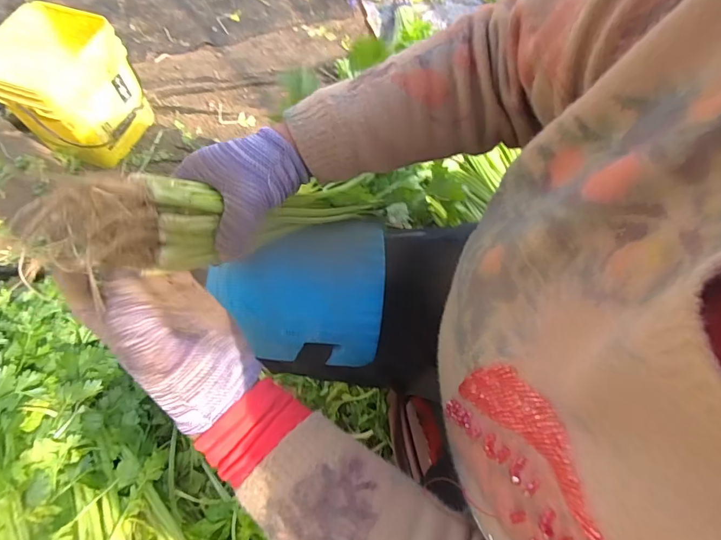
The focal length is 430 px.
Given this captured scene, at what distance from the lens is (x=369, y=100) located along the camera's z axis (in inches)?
13.39

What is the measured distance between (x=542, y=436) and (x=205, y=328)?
8.62 inches

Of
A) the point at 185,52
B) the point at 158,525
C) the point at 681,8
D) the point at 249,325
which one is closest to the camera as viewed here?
the point at 681,8

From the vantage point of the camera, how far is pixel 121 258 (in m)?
0.28

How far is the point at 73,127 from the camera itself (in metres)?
0.90

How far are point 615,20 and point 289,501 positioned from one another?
324mm

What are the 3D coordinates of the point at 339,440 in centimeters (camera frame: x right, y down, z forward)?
(-1.5, 11.5, 28.8)

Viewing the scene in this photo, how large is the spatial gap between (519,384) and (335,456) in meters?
0.12

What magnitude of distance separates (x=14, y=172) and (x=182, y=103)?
45.9 cm

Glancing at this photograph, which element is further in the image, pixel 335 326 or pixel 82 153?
pixel 82 153

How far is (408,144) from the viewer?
0.36 metres

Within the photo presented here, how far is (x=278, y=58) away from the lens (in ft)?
4.16

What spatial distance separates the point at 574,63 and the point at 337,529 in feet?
1.01

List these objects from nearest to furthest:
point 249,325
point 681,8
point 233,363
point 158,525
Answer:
point 681,8 → point 233,363 → point 249,325 → point 158,525

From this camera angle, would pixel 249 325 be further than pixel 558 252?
Yes

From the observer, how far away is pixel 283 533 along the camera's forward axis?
0.26 meters

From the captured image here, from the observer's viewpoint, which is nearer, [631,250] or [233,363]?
[631,250]

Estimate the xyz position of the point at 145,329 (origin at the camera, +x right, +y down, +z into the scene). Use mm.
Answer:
(-125, 34, 240)

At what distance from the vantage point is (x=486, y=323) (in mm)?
277

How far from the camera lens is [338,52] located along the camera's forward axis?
129.1 centimetres

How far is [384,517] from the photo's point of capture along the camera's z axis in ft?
0.86

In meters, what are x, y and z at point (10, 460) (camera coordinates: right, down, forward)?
(-0.469, 0.256, 0.540)

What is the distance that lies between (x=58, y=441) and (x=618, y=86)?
2.388 ft
